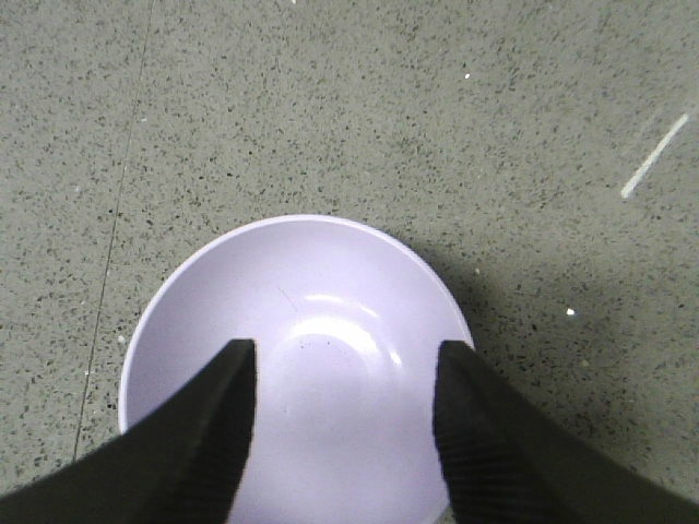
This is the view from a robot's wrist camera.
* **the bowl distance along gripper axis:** 4.7 inches
